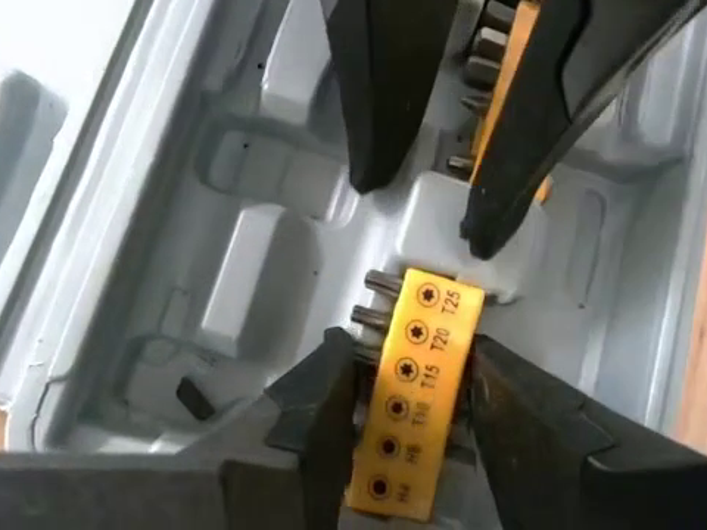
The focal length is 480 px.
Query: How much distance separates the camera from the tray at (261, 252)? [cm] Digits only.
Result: 11.5
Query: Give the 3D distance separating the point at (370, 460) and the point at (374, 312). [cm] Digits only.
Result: 3.1
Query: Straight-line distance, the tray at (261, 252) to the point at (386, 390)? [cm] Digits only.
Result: 4.4
